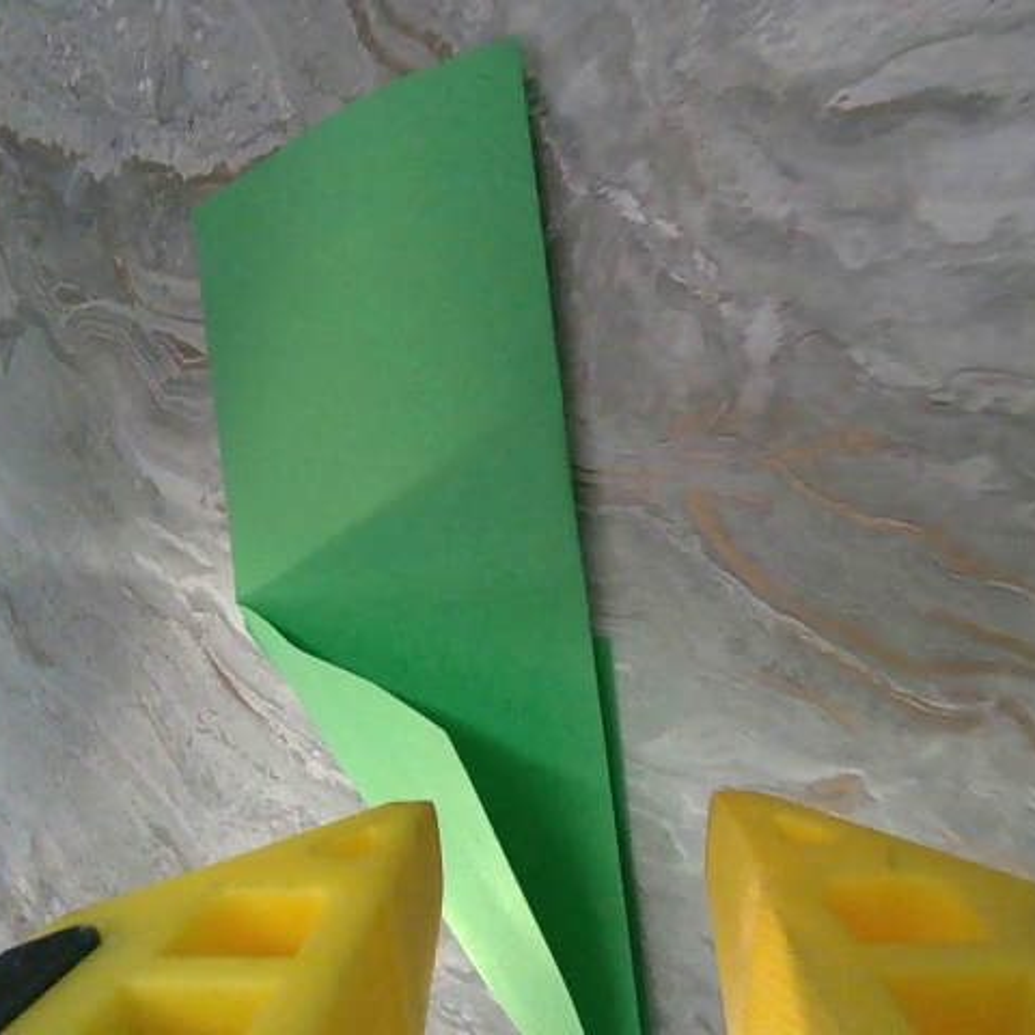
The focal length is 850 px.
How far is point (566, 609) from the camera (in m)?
0.148
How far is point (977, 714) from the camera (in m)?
0.115
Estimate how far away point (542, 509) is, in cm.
15.0
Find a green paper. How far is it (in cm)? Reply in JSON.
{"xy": [406, 555], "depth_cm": 16.8}
